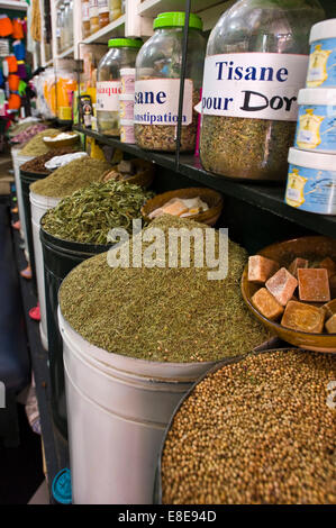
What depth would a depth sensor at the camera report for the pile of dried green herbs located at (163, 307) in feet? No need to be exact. 3ft
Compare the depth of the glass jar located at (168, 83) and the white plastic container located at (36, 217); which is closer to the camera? the glass jar
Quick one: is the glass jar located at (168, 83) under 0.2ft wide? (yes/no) no
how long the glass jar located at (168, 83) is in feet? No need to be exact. 1ft
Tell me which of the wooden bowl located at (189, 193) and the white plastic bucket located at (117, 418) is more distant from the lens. the wooden bowl
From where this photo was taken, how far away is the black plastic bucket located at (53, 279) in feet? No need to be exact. 5ft
